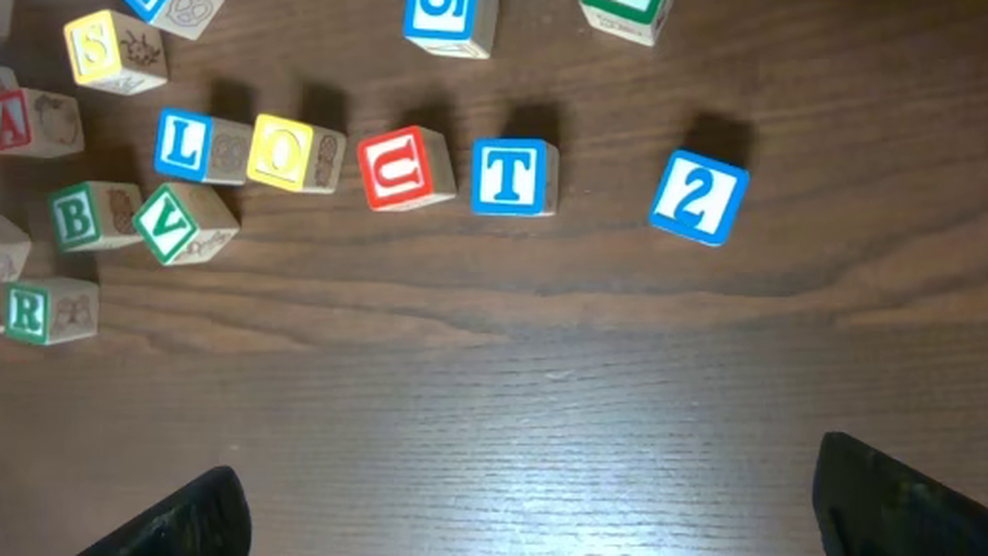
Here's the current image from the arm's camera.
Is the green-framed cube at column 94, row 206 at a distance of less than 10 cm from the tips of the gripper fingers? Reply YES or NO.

NO.

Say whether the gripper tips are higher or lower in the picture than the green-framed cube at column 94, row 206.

Lower.

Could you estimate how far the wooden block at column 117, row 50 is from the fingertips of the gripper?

Around 310 mm.

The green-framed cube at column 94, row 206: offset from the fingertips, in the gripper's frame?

209 mm left, 24 mm down, 220 mm forward.

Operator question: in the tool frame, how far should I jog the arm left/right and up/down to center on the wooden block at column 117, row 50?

190 mm left, 48 mm up.

